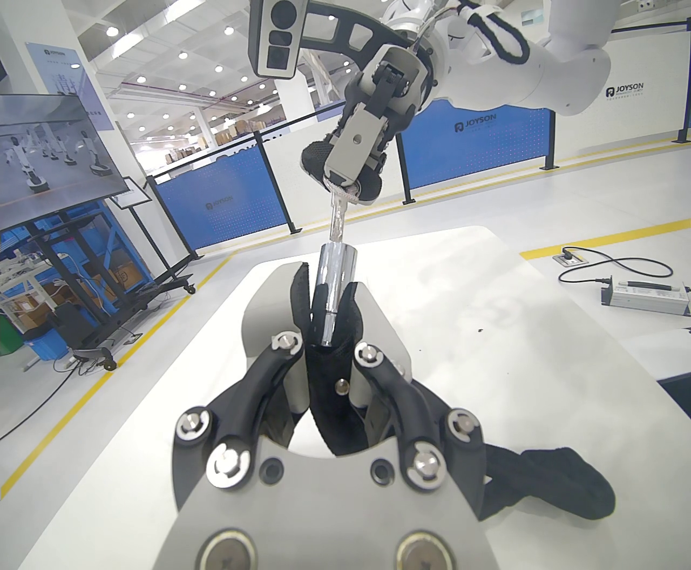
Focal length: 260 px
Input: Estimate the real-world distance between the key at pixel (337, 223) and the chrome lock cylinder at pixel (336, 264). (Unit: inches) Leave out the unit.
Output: 1.5
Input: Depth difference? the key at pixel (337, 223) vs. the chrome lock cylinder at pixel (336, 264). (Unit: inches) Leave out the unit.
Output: 1.1
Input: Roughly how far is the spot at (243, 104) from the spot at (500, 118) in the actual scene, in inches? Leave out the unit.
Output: 171.9
